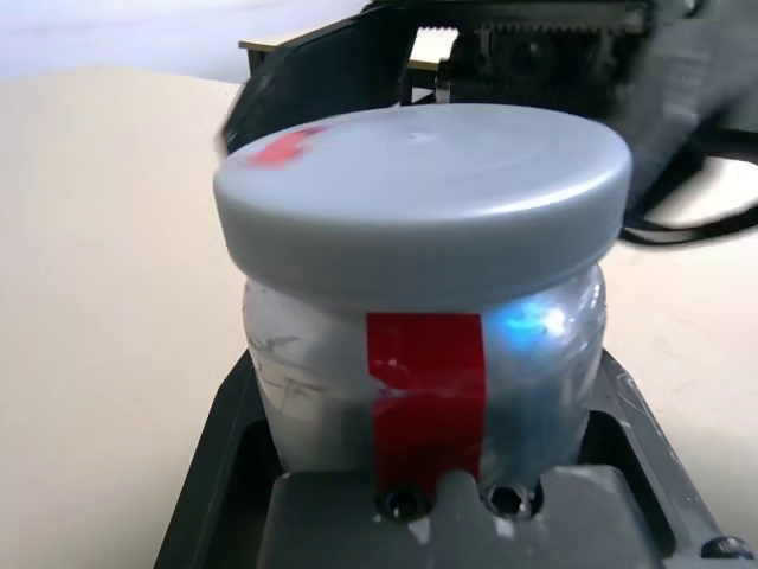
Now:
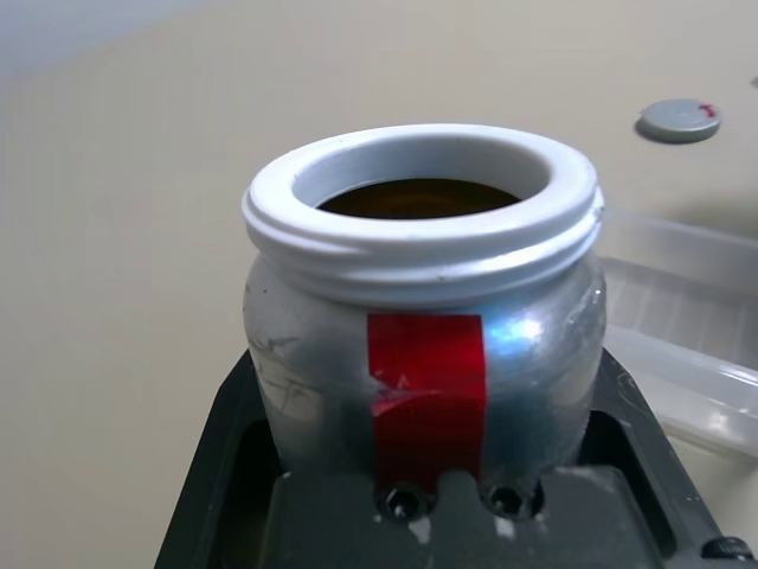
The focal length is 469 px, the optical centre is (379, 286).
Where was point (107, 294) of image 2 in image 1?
out of view
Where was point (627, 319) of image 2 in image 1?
hidden
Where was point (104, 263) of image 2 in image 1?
out of view
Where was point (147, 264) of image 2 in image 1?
out of view
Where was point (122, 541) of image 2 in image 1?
out of view
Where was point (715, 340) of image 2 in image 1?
hidden
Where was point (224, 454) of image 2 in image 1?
on the gripper
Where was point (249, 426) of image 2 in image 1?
on the gripper
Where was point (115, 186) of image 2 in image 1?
out of view
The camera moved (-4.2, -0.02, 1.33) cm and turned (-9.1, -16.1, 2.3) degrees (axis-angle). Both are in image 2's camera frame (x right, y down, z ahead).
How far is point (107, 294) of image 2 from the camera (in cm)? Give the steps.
Same point in image 1: out of view, so can't triangulate
Depth ≈ 29.5 cm
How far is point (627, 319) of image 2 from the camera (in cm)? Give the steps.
Same point in image 1: hidden, so can't triangulate
Depth ≈ 22.5 cm
